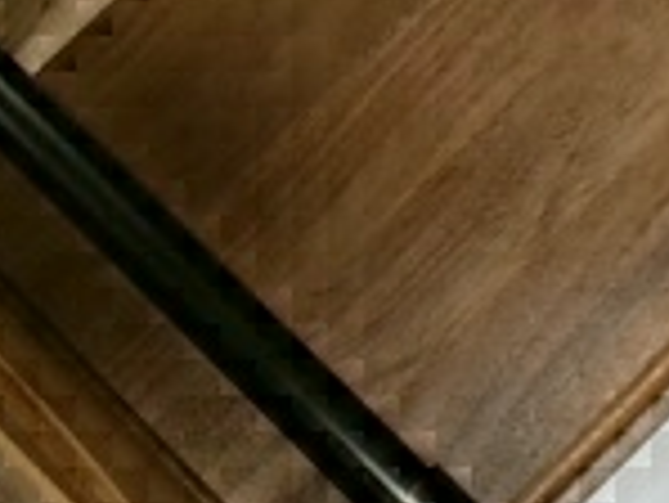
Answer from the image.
Which is the more faraway one, point [644, 60] or the black bar handle at [136, 235]?
Answer:
Point [644, 60]
Which is the more faraway one, point [172, 69] or point [123, 195]?
Answer:
Point [172, 69]
The black bar handle at [136, 235] to point [509, 101], how far? Don't use digits.
Answer:
One hundred thirty-nine millimetres
Give me the range from the camera to point [599, 379]. Don't use digits.
Answer:
Four hundred thirty-six millimetres
What distance is point [446, 451] from the camera at? Don't use digits.
Answer:
Four hundred thirty-six millimetres
Report the depth value at point [428, 195]. Don't use digits.
Answer:
Four hundred forty-seven millimetres
Estimate the distance between the camera and point [509, 101]. Don't use digits.
Answer:
Four hundred forty-eight millimetres
